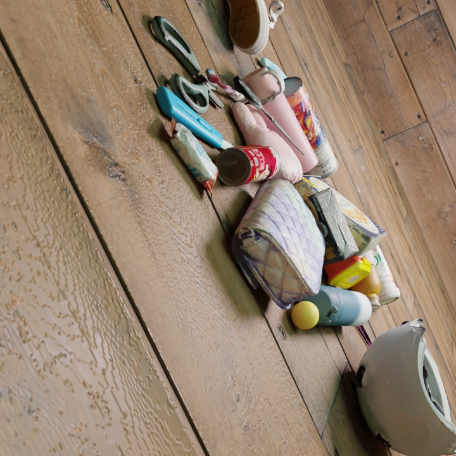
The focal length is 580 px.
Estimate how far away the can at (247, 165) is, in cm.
84.1
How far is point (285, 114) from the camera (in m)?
1.020
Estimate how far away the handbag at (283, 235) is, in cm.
81.1
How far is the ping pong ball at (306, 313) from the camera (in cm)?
83.7
